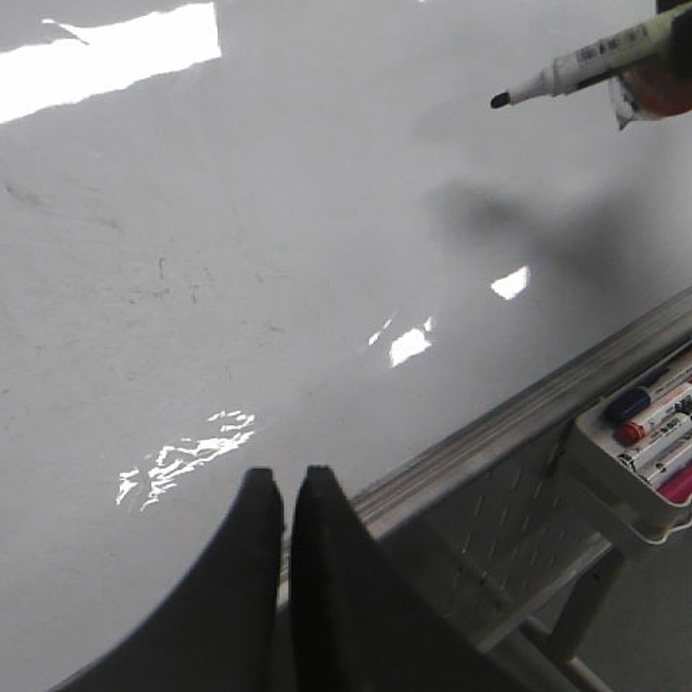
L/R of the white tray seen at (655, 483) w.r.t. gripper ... Right
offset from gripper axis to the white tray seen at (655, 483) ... 24.3 cm to the right and 19.3 cm down
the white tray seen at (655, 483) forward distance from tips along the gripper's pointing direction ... 29.9 cm
